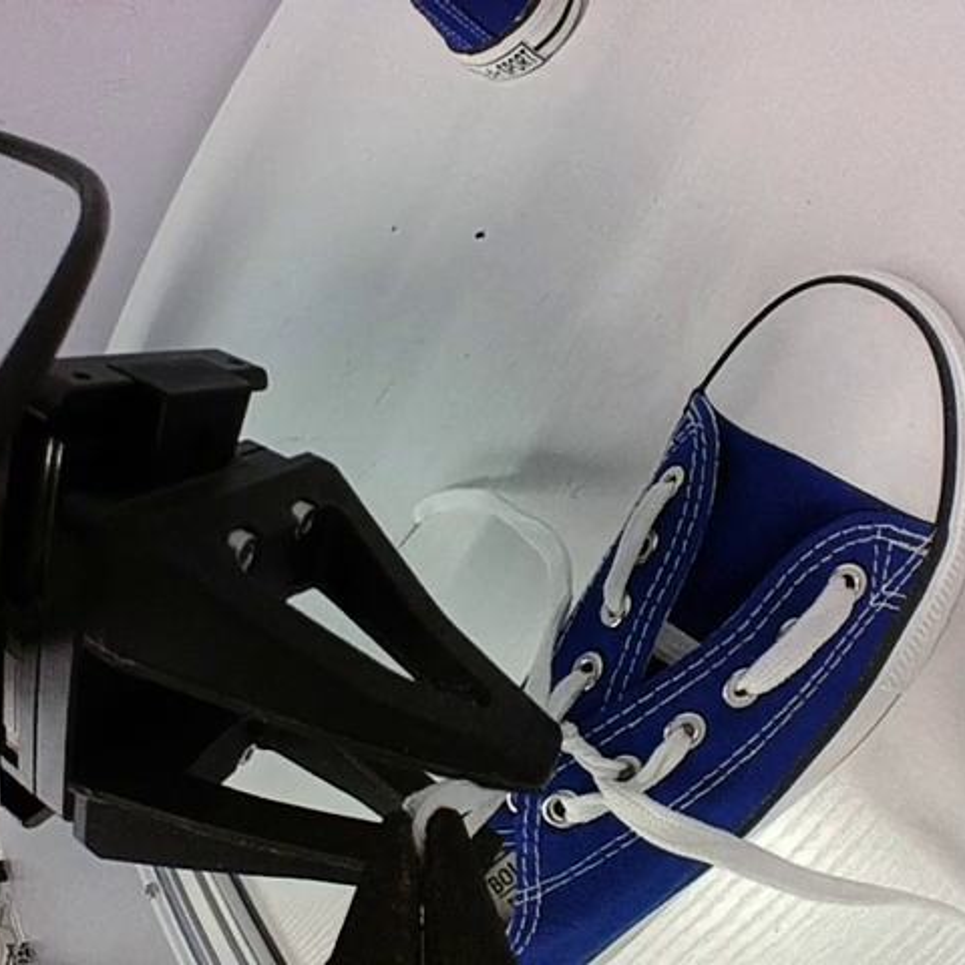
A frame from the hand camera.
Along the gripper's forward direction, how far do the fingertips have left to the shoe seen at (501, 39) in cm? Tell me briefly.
About 25.9 cm along the axis.

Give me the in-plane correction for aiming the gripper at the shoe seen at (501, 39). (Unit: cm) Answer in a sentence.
3.2 cm to the right and 14.6 cm up should do it.

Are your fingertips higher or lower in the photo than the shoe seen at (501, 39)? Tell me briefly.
The fingertips are lower in the photo.

